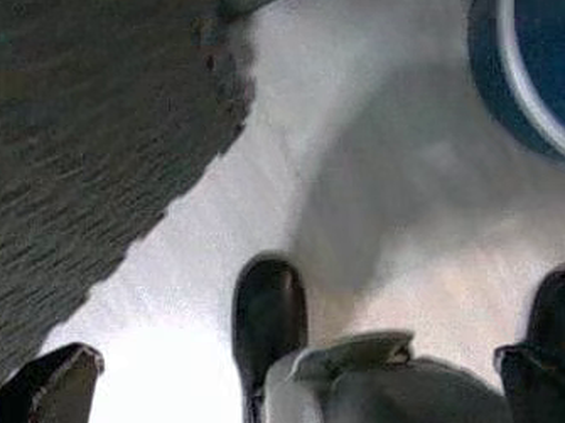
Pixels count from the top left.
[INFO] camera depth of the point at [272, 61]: 0.630 m
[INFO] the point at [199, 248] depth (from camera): 0.637 m
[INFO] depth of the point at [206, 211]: 0.635 m
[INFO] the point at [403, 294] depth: 0.637 m
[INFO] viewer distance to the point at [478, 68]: 0.625 m
